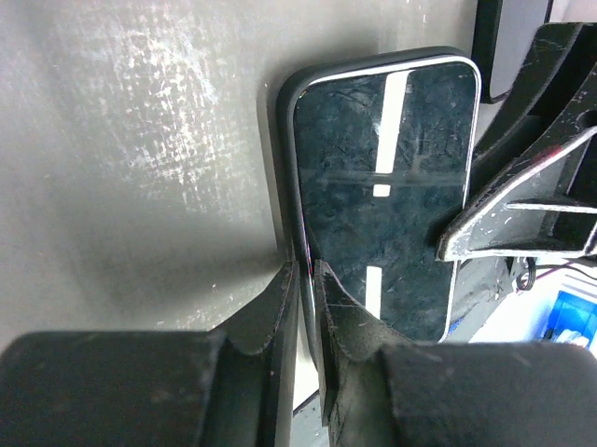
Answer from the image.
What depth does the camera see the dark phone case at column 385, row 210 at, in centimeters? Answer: 14.4 cm
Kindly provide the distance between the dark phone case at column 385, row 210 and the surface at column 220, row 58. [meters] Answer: 0.081 m
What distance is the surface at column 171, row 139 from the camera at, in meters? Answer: 0.103 m
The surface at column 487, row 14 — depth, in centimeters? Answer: 18.8 cm
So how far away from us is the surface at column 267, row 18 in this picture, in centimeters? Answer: 11.1 cm
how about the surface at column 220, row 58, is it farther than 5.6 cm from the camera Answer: yes
